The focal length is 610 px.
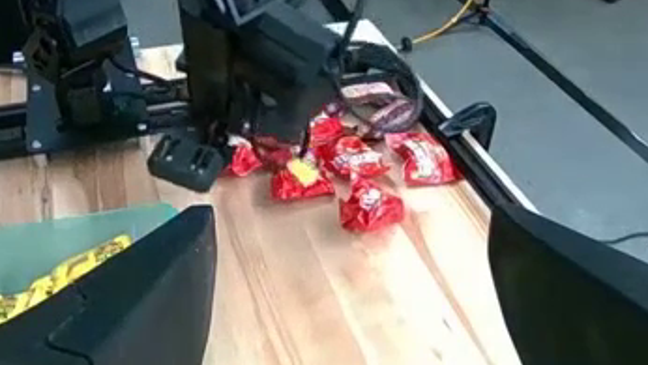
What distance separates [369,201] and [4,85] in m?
0.470

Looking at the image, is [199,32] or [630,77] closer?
[199,32]

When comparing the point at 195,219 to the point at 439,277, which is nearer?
the point at 195,219

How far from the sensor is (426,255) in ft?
1.854

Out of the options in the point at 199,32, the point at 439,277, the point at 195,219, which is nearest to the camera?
the point at 195,219

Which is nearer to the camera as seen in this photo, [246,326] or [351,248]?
[246,326]

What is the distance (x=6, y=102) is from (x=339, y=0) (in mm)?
2225

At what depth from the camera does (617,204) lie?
6.175ft

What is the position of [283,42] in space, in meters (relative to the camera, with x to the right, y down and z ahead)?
(-0.028, -0.097, 0.412)

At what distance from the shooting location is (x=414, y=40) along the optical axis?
255.4 cm

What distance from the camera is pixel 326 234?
1.890ft

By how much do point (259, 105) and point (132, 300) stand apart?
0.412 m

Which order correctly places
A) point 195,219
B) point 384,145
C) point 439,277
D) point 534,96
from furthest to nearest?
point 534,96 > point 384,145 > point 439,277 > point 195,219

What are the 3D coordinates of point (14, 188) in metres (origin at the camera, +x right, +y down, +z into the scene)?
(-0.306, 0.005, 0.590)

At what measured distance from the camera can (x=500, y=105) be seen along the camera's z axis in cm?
222.7

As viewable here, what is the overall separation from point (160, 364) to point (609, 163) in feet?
7.121

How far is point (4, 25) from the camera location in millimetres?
958

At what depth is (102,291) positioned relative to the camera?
0.071m

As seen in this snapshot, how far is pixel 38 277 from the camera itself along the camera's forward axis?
0.489m

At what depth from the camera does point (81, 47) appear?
55.2cm

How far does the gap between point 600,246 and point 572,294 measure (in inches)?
0.45

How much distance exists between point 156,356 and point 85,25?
0.538 metres

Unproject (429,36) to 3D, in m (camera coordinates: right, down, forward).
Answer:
(0.452, -0.628, 2.571)
